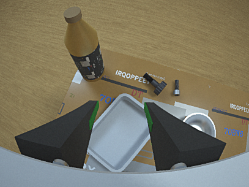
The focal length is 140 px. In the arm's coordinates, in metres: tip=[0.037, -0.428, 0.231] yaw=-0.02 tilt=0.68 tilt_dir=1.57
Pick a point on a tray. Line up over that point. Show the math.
Tray: at (119, 133)
Where the gripper would land if lowered straight down: (122, 129)
Error right in the picture ≈ -0.006 m
Error up in the picture ≈ -0.010 m
Picture right, in the arm's axes = (cos(yaw), sin(yaw)) = (cos(-0.02), sin(-0.02)) = (1.000, -0.020)
Picture up, in the arm's axes = (-sin(yaw), cos(yaw)) = (0.020, 1.000)
Move = error right * picture right + error up * picture up = -0.006 * (1.000, -0.020) + (-0.010) * (0.020, 1.000) = (-0.006, -0.010) m
Goal = tip + move = (0.037, -0.428) + (-0.006, -0.010) = (0.031, -0.438) m
Distance to move = sqrt((-0.006)^2 + (-0.010)^2) = 0.012 m
Already lined up (within 0.02 m)? 0.012 < 0.02, so yes
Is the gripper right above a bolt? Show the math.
Bolt: at (155, 84)
Where the gripper would land if lowered straight down: (122, 129)
Error right in the picture ≈ 0.082 m
Error up in the picture ≈ 0.110 m
Picture right, in the arm's axes = (cos(yaw), sin(yaw)) = (cos(-0.02), sin(-0.02)) = (1.000, -0.020)
Picture up, in the arm's axes = (-sin(yaw), cos(yaw)) = (0.020, 1.000)
Move = error right * picture right + error up * picture up = 0.082 * (1.000, -0.020) + 0.110 * (0.020, 1.000) = (0.084, 0.108) m
Goal = tip + move = (0.037, -0.428) + (0.084, 0.108) = (0.121, -0.320) m
Distance to move = sqrt(0.084^2 + 0.108^2) = 0.137 m
Lined up (within 0.02 m)? 0.137 >= 0.02, so no
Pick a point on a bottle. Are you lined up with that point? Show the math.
Bottle: at (83, 45)
Where the gripper would land if lowered straight down: (122, 129)
Error right in the picture ≈ -0.074 m
Error up in the picture ≈ 0.128 m
Picture right, in the arm's axes = (cos(yaw), sin(yaw)) = (cos(-0.02), sin(-0.02)) = (1.000, -0.020)
Picture up, in the arm's axes = (-sin(yaw), cos(yaw)) = (0.020, 1.000)
Move = error right * picture right + error up * picture up = -0.074 * (1.000, -0.020) + 0.128 * (0.020, 1.000) = (-0.071, 0.129) m
Goal = tip + move = (0.037, -0.428) + (-0.071, 0.129) = (-0.034, -0.299) m
Distance to move = sqrt((-0.071)^2 + 0.129^2) = 0.147 m
Lined up (within 0.02 m)? 0.147 >= 0.02, so no
